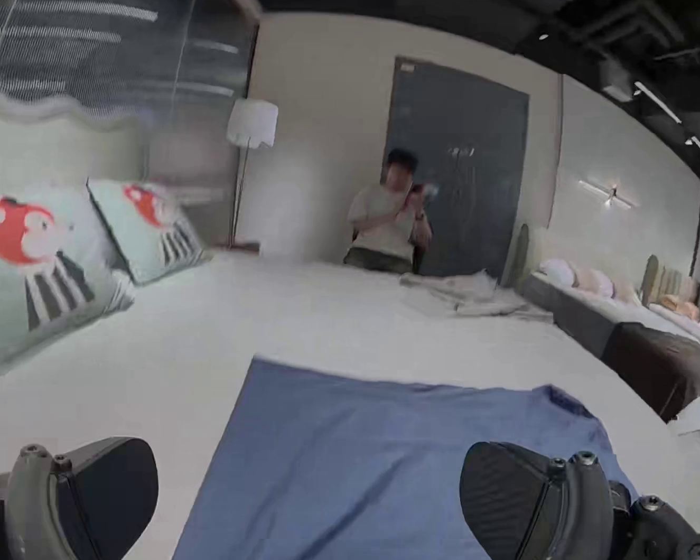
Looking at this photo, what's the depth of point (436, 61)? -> About 2.38 m
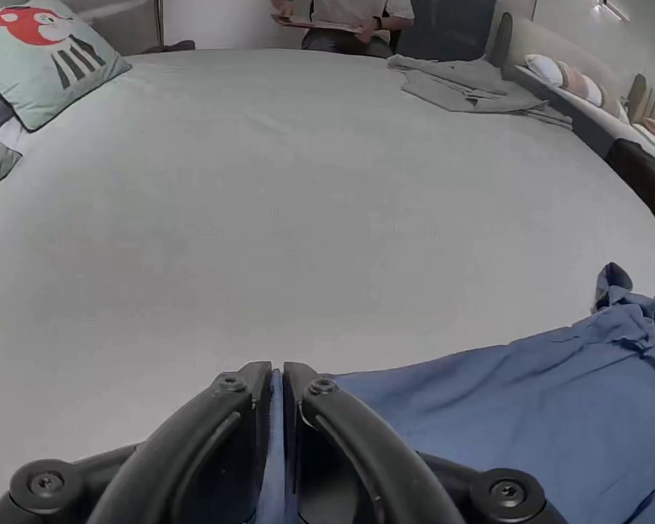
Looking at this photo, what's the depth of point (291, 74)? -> About 0.62 m
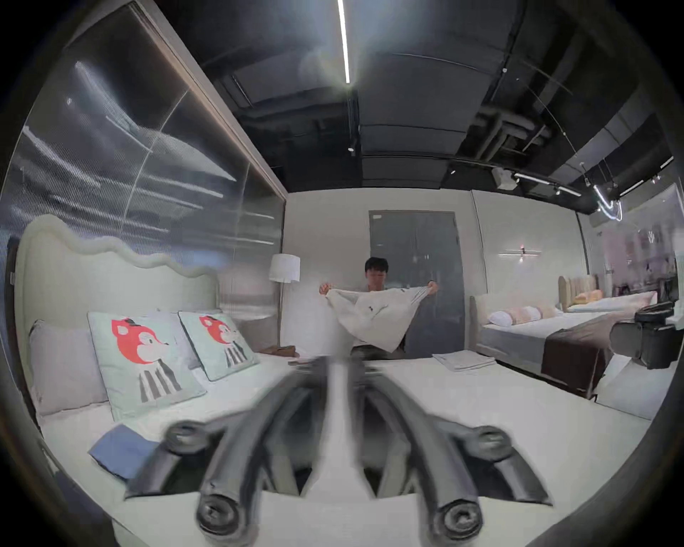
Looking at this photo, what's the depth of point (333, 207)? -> About 3.10 m
